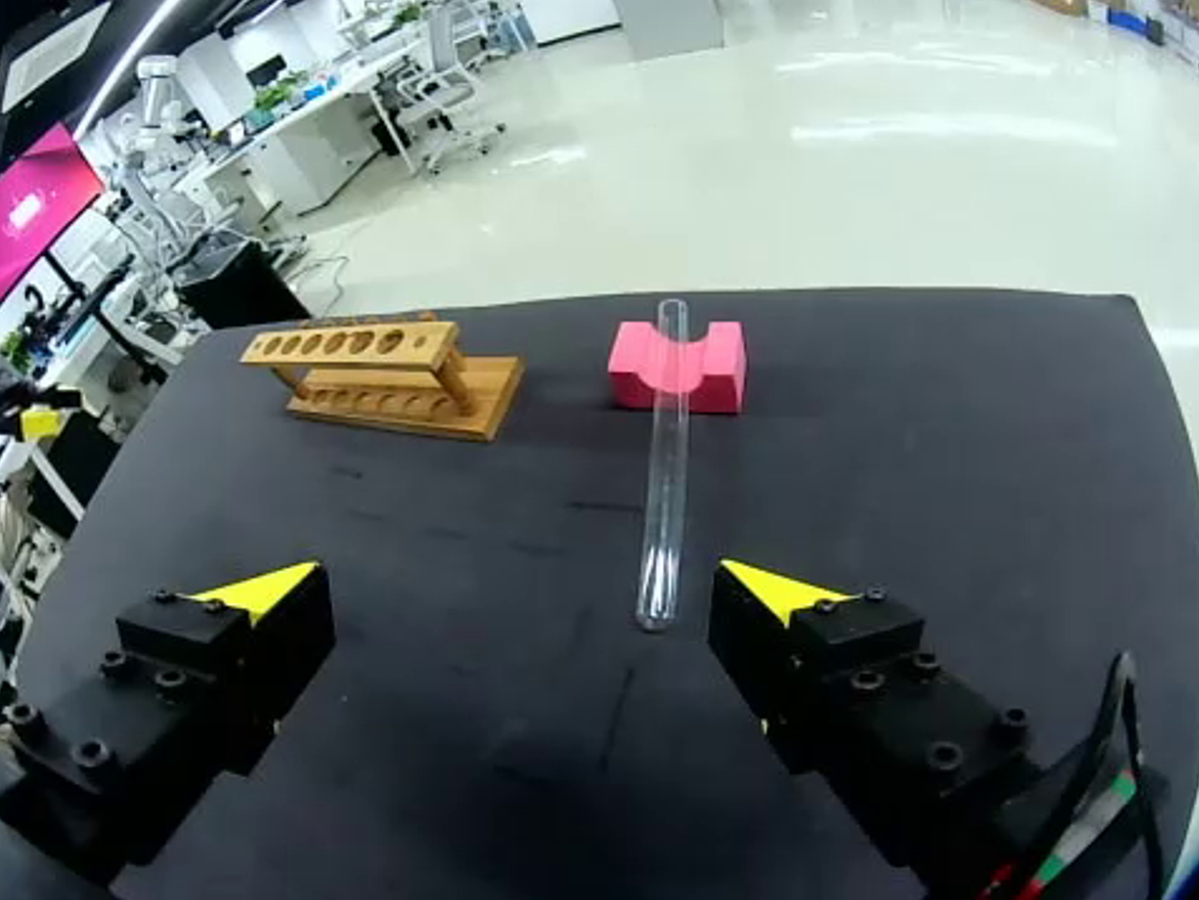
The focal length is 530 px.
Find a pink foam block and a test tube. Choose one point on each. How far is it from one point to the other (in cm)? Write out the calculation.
Pink foam block: pixel (710, 378), depth ≈ 29.5 cm
Test tube: pixel (672, 413), depth ≈ 30.5 cm
Gap across the image ≈ 2.9 cm
Depth gap = 30.5 − 29.5 = 1.0 cm
Straight-line distance = √(gap across the image² + depth gap²) = √(2.9² + 1.0²) = 3.1 cm
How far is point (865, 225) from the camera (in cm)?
148.4
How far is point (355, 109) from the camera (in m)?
3.644
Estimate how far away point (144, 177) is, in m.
2.234
